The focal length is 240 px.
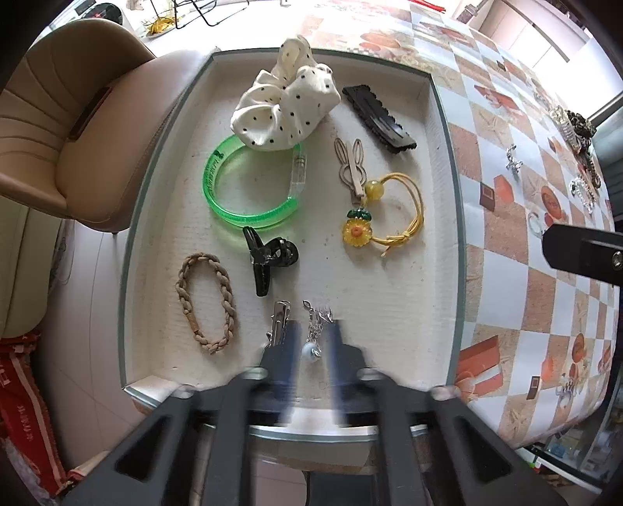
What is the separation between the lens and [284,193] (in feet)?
0.521

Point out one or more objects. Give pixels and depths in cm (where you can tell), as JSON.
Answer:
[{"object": "green bangle", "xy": [249, 212]}, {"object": "yellow sunflower hair tie", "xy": [389, 222]}, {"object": "silver hair clip", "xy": [278, 319], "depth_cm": 14.5}, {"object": "dotted scrunchie", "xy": [284, 105], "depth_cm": 12.1}, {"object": "shallow white tray", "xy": [442, 164], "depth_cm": 15.1}, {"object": "braided band", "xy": [206, 300]}]

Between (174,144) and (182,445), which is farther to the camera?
(174,144)

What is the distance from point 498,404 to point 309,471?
0.178m

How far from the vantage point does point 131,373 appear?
116 millimetres

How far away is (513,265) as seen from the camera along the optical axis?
6.51 inches

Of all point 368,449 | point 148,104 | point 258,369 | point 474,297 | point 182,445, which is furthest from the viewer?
point 148,104

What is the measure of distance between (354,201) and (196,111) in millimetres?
157

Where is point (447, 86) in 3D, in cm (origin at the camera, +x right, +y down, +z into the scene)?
(15.7, -21.1, 19.2)

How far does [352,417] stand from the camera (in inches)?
2.60

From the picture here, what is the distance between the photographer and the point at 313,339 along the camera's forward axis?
5.82 inches

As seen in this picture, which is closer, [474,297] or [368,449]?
[368,449]

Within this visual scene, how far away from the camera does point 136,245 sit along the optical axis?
0.126 m

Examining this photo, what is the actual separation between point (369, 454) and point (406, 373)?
7.2 centimetres

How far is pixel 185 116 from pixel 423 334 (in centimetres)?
24.8

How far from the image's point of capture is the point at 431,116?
16.3 cm

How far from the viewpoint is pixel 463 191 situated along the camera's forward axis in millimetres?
172

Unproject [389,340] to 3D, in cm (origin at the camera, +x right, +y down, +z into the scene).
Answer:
(5.1, 5.0, 15.1)
